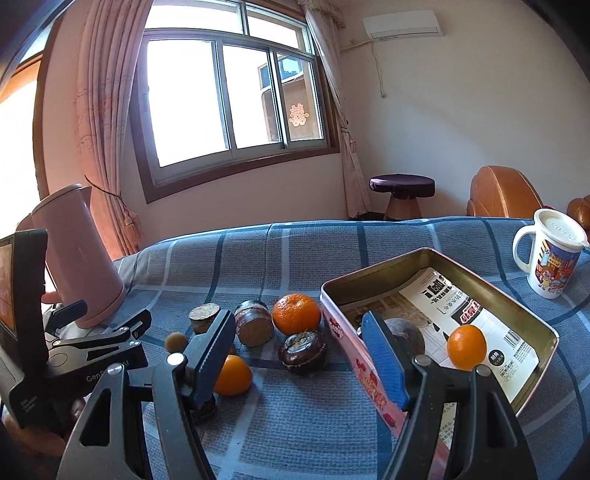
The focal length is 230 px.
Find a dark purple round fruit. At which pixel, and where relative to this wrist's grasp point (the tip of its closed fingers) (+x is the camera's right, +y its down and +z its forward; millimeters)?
[302,353], offset (3, 43, 41)

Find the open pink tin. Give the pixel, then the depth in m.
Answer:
(439, 255), 0.227 m

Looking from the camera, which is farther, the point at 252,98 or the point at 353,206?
the point at 353,206

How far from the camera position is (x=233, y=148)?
129.2 centimetres

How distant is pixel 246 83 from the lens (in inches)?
50.03

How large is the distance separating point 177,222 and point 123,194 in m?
0.340

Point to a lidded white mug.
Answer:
(549, 255)

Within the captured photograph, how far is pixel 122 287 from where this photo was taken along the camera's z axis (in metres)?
0.329

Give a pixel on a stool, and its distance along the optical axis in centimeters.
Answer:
(402,192), 169.6 centimeters

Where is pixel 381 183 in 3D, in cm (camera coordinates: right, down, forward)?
(70.7, -59.1, 174.2)

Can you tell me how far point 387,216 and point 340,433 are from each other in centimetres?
202.7

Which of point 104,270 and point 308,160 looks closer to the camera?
point 104,270

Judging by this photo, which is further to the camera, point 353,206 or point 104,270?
point 353,206

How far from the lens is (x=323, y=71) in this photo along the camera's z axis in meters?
1.691

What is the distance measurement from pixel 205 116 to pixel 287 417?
149.1 cm

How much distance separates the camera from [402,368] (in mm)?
68

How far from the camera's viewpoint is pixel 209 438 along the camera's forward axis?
0.399ft

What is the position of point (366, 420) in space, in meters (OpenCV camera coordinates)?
(0.051, 0.122, 0.128)

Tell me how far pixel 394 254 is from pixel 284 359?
191mm

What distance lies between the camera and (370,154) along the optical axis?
7.233ft

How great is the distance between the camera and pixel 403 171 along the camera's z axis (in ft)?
6.827
